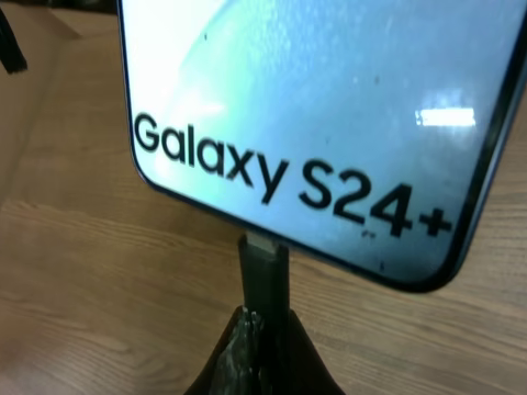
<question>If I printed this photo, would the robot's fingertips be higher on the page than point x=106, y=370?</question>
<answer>yes</answer>
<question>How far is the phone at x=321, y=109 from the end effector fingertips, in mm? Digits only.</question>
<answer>62</answer>
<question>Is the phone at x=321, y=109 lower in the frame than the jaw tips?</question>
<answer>no</answer>
